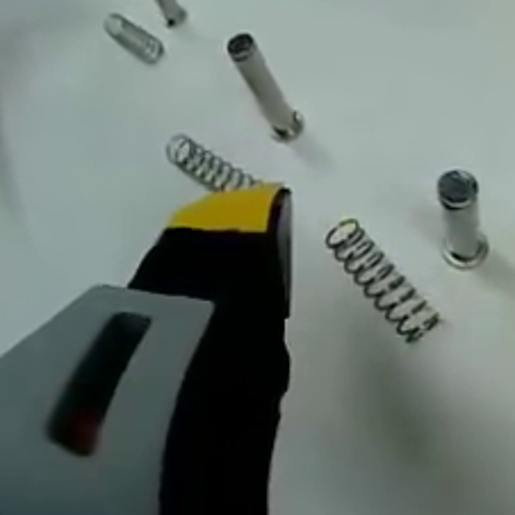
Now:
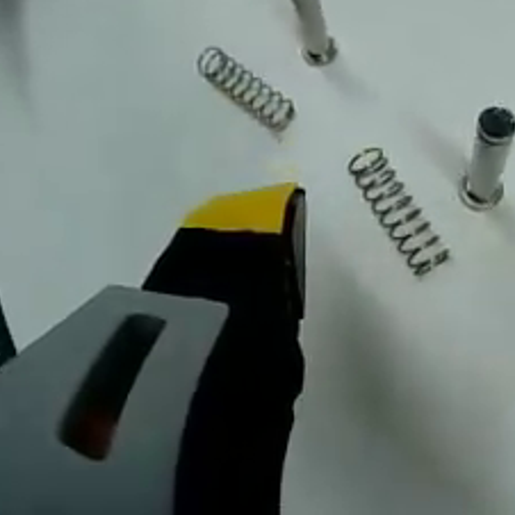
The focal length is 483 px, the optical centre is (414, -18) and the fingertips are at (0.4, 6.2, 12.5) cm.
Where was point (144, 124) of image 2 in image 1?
[124, 217]
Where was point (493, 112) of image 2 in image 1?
[453, 176]
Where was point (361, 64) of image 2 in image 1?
[326, 135]
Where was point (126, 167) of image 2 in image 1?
[112, 261]
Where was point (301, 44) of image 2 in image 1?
[267, 121]
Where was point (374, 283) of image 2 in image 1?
[367, 352]
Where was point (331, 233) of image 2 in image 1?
[318, 304]
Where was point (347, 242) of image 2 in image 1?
[334, 311]
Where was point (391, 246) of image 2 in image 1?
[378, 315]
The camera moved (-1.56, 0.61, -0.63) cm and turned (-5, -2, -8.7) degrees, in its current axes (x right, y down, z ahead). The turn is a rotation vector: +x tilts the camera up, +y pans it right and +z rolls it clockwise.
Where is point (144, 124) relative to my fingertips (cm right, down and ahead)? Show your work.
Match in image 1: (124, 217)
Lens distortion: too large to triangulate
Depth by eye ≈ 19.1 cm
Right of the camera ≈ -12.4 cm
Down from the camera ≈ 6.6 cm
From the fingertips = (right, down, depth) − fingertips = (-12.4, 6.6, 19.1) − (0.4, 6.2, 12.5) = (-12.8, 0.4, 6.6) cm
Between the fingers? no
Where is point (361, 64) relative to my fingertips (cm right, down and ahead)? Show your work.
Match in image 1: (326, 135)
Lens distortion: too large to triangulate
Depth by eye ≈ 21.6 cm
Right of the camera = (x − centre x) × depth ÷ focal length = (361 − 414) × 21.6 ÷ 483 = -2.4 cm
Down from the camera = (y − centre y) × depth ÷ focal length = (64 − (-18)) × 21.6 ÷ 483 = 3.7 cm
From the fingertips = (right, down, depth) − fingertips = (-2.4, 3.7, 21.6) − (0.4, 6.2, 12.5) = (-2.8, -2.5, 9.1) cm
Between the fingers? no
